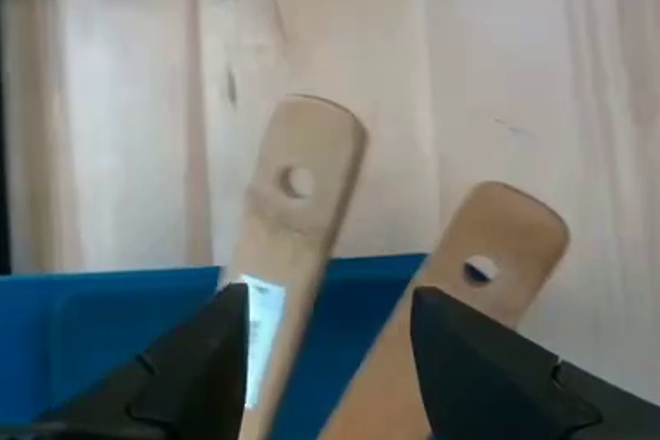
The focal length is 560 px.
(1) If the picture were reflected across its vertical centre line, is the white label at pixel (264, 292) then to the left or right of the wooden spatula at pixel (498, 252)?
Solution: right
(2) Is it true that the wooden spatula at pixel (498, 252) is anywhere but the right half of the image?
Solution: no
